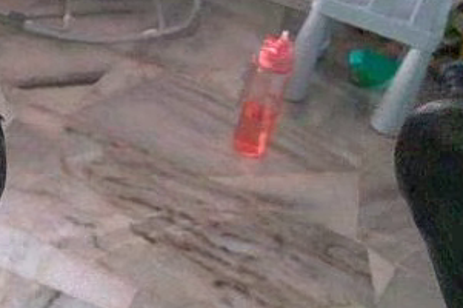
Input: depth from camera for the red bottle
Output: 1.26m
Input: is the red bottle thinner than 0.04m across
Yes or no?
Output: no
